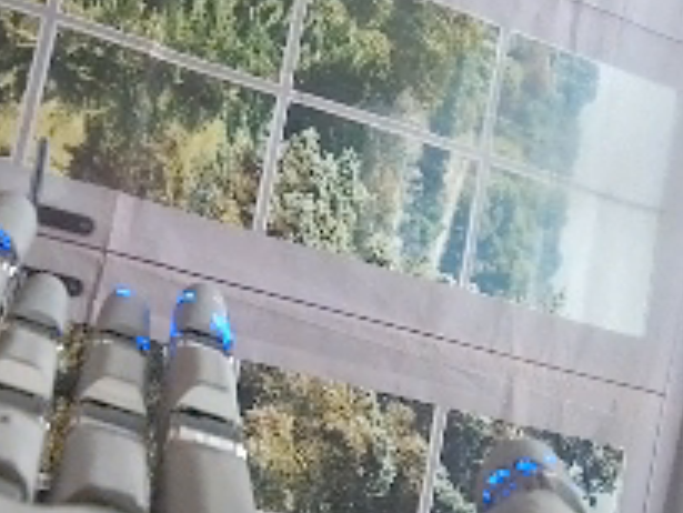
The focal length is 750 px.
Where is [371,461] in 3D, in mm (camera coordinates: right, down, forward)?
(21, 156, 606)

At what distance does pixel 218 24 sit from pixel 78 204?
6.87 inches

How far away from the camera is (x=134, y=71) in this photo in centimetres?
57.3

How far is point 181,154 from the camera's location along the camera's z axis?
1.895 ft

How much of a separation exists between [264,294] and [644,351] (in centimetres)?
35.5

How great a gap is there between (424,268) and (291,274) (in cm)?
11.7

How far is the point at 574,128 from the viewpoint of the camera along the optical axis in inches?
27.86

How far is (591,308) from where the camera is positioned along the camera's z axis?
69.5cm

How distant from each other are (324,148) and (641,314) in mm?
323

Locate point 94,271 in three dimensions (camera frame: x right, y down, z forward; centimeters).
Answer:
(-18.8, 1.1, 54.1)

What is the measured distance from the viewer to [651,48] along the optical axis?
2.443 feet

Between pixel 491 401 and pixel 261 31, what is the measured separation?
34.2 centimetres

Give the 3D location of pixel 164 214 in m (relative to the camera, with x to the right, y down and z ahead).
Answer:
(-0.139, -0.029, 0.567)

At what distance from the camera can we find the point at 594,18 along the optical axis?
0.726 m

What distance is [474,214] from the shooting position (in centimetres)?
66.4

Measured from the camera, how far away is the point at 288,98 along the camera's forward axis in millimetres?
615

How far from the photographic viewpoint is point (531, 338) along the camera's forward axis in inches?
26.43
